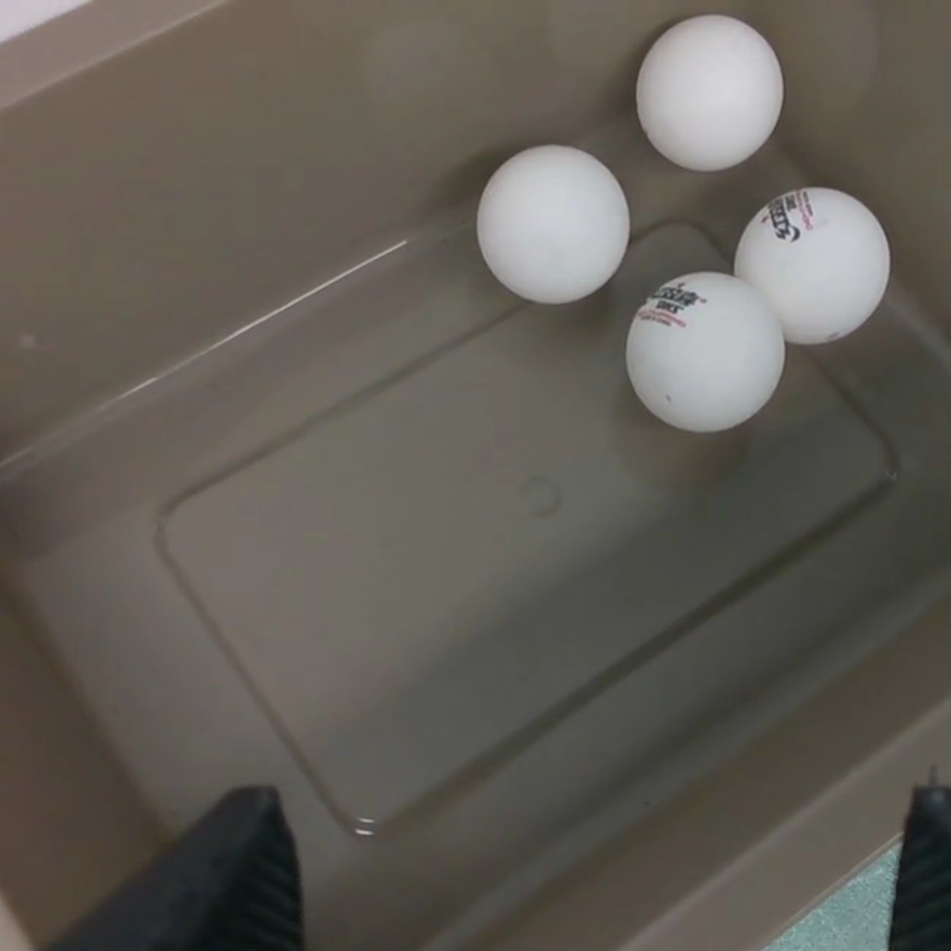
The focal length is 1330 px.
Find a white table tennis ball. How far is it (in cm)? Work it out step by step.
Location: (555, 212)
Endpoints: (553, 145), (553, 302)
Span in the image = 302 - 145 = 157 px
Actual span ≈ 3.9 cm
Depth = focal length · actual span / span in the image = 1330 · 3.9 / 157 = 33.0 cm
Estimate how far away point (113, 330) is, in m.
0.326
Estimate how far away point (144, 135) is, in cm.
28.9
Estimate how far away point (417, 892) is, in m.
0.304
